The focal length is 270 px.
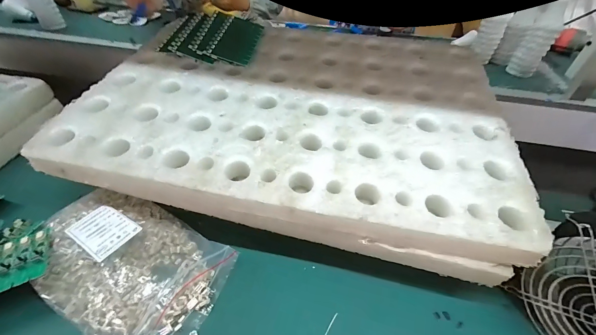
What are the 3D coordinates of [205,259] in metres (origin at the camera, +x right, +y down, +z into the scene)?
(-0.113, 0.113, 0.332)

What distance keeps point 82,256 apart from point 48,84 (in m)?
0.412

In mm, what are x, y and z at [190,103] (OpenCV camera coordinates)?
(-143, -84, 360)

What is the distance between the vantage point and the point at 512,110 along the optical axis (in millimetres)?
557

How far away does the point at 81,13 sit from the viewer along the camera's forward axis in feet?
3.865

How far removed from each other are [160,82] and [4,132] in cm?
30.1

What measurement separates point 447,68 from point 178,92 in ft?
1.336

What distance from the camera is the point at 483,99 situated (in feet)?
1.258

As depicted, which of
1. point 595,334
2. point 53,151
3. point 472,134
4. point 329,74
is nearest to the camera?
point 595,334

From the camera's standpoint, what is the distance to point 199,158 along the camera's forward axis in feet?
0.979

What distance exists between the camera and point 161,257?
0.340 m

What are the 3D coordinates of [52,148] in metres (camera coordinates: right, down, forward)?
(-0.269, -0.020, 0.298)

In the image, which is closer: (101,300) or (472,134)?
(101,300)

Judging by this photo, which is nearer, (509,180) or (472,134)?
(509,180)

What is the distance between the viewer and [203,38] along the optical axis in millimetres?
435

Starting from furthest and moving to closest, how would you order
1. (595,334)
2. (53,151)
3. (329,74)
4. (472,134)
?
(329,74) > (472,134) > (53,151) > (595,334)

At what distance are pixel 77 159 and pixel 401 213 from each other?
0.345 metres

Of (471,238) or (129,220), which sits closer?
(471,238)

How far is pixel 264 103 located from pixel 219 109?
0.194 feet

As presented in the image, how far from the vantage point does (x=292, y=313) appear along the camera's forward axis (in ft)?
1.076

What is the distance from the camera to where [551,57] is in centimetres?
96.2

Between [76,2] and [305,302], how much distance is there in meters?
1.477

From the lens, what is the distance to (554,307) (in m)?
0.275
